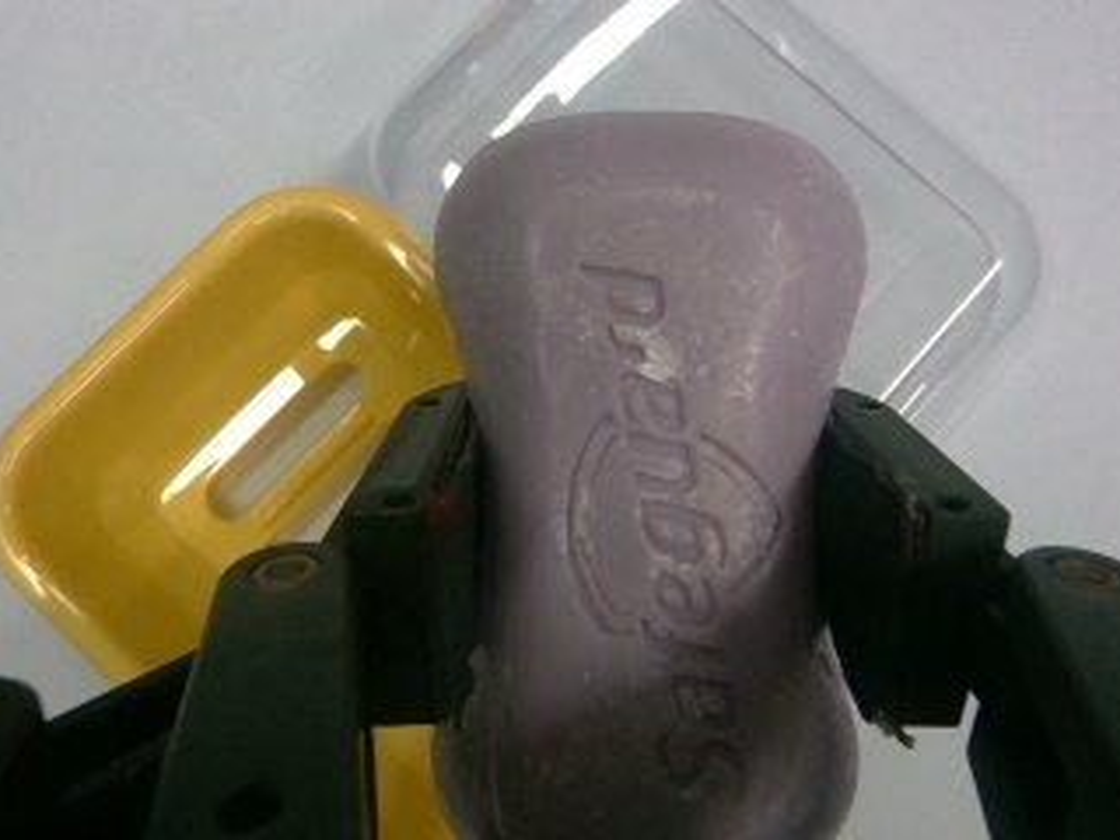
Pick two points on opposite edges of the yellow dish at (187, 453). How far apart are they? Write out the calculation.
Physical size ≈ 9.0 cm
Edge pixels: (37, 600), (415, 241)
Size in pixels = √((415 − 37)² + (600 − 241)²) = 521 px
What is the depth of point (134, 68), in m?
0.178
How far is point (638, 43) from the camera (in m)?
0.180
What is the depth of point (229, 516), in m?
0.161
